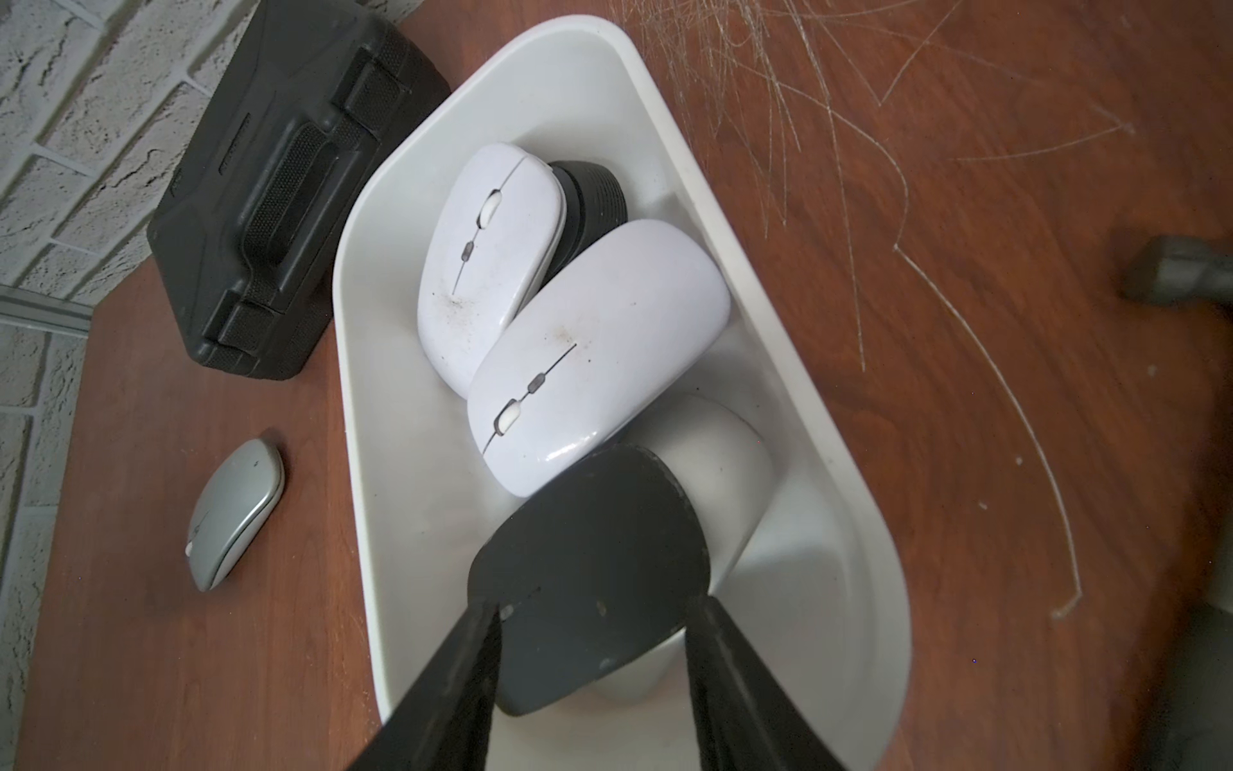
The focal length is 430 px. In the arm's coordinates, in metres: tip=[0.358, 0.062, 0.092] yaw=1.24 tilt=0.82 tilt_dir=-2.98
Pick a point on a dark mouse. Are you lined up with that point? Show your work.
Dark mouse: at (586, 554)
Going straight down, the gripper lands at: (645, 596)
Gap right in the image ≈ -0.019 m
Gap up in the image ≈ 0.009 m
Image right, in the arm's axes = (cos(yaw), sin(yaw)) = (cos(1.24), sin(1.24)) = (0.325, 0.946)
Image up, in the arm's axes = (-sin(yaw), cos(yaw)) = (-0.946, 0.325)
Move = gap right · image right + gap up · image up = -0.019 · (0.325, 0.946) + 0.009 · (-0.946, 0.325) = (-0.015, -0.015) m
New position = tip + move = (0.358, 0.062) + (-0.015, -0.015) = (0.343, 0.047) m
Distance to move = √((-0.015)² + (-0.015)²) = 0.021 m
Lined up (within 0.02 m)? 0.021 ≥ 0.02, so no
